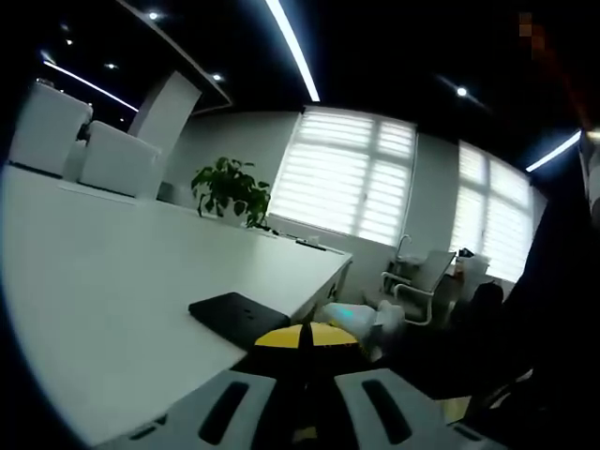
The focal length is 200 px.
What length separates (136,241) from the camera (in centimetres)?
16.8

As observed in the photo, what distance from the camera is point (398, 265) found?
1.911m

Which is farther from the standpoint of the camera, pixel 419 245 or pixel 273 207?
pixel 273 207

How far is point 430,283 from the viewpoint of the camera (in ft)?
4.064

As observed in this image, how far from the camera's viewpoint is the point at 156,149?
25.19 inches

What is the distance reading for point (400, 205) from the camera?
2266 mm

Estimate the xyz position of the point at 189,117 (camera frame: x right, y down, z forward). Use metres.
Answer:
(-2.622, -2.492, 3.373)

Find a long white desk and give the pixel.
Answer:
[122, 281]

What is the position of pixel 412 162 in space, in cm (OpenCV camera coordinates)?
(141.8, -87.9, 227.7)

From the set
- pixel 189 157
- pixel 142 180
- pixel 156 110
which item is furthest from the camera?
pixel 189 157

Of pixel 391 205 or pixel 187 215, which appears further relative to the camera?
pixel 391 205

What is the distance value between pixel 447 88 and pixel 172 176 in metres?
4.889

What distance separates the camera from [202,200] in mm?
876

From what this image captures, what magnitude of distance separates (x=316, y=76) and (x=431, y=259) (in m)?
2.742

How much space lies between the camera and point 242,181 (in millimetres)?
895

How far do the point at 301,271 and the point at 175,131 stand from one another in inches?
125.04

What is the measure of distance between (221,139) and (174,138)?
35.53 inches

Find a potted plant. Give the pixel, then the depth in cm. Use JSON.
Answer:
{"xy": [230, 192], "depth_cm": 86.9}

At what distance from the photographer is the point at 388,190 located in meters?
2.322
